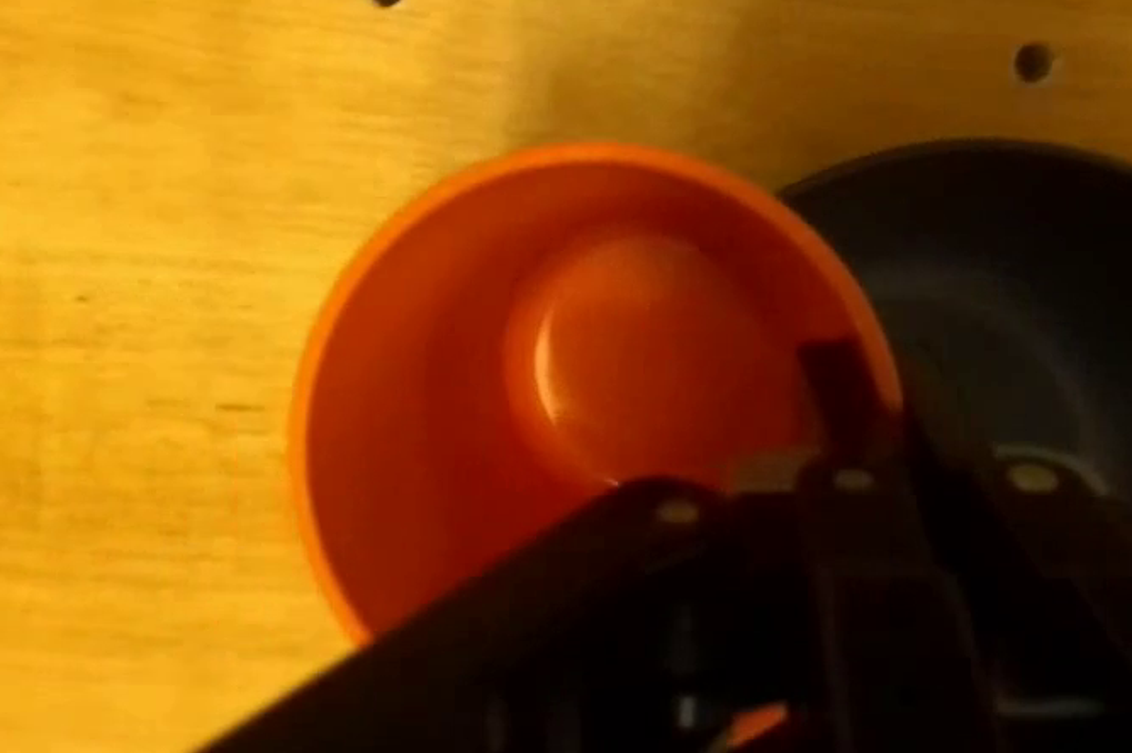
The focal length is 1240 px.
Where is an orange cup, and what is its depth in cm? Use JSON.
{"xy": [572, 311], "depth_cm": 23.2}
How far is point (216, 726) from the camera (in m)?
0.33
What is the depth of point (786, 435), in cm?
23.3
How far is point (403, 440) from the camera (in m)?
0.20
